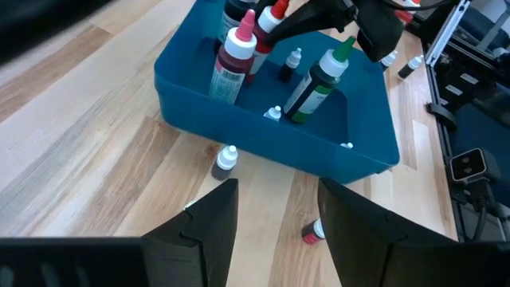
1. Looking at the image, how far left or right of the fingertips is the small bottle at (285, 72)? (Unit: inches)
1.1 inches right
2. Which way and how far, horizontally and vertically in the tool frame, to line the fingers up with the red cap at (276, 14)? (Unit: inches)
0.4 inches right, 3.6 inches up
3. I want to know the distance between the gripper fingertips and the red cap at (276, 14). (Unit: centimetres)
21.5 centimetres
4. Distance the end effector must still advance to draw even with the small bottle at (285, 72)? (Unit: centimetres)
27.7 centimetres
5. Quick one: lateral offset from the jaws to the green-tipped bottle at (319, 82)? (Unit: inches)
2.2 inches right
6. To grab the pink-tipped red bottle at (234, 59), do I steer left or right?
left
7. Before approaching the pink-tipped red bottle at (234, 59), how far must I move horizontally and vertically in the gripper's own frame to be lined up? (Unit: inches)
1.2 inches left, 1.9 inches up
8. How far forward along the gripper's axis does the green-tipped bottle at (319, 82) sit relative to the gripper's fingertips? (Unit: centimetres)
18.5 centimetres
